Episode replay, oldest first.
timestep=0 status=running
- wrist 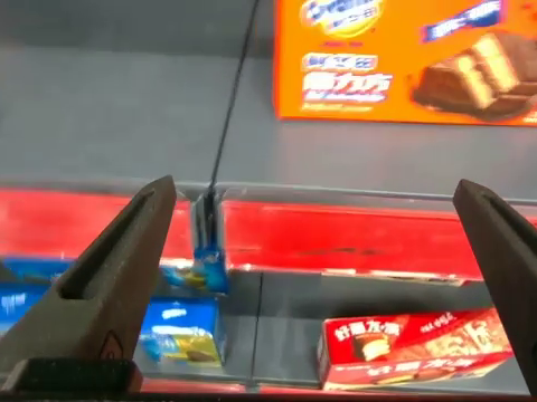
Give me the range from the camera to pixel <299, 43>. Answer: about 199 millimeters
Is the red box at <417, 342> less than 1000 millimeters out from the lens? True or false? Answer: true
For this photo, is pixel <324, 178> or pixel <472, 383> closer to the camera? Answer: pixel <324, 178>
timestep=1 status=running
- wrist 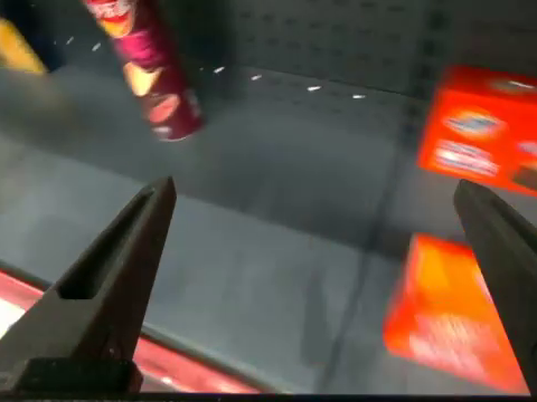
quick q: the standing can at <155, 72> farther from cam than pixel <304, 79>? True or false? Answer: false
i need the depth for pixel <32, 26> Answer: about 521 millimeters
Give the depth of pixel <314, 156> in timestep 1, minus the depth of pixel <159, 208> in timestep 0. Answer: 281 millimeters
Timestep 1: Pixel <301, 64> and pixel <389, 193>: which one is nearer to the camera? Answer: pixel <389, 193>
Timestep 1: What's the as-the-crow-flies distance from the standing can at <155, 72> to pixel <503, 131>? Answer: about 336 millimeters
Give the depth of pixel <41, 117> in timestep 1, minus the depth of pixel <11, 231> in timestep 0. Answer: 266 millimeters
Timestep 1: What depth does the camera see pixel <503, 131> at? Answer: about 310 millimeters
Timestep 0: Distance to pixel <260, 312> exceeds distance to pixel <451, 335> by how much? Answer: about 136 millimeters
